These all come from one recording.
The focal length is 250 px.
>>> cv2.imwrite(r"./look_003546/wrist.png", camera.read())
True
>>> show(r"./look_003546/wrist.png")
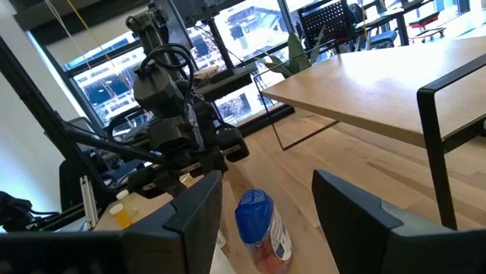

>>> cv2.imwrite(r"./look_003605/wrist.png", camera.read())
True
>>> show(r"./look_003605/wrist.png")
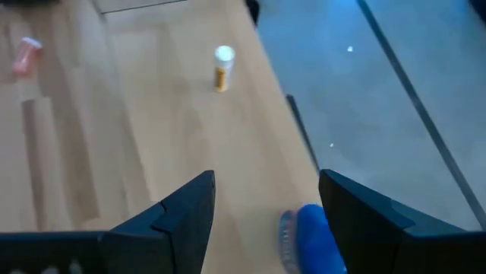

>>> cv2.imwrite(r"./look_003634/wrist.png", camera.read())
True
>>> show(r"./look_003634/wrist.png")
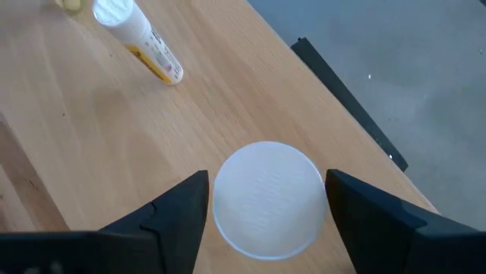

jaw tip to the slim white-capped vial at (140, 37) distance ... 9.3 centimeters
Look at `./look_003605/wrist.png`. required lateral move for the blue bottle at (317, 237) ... right
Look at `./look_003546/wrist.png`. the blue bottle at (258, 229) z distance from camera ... 25.6 centimeters
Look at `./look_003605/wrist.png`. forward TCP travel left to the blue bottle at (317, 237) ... 5.9 centimeters
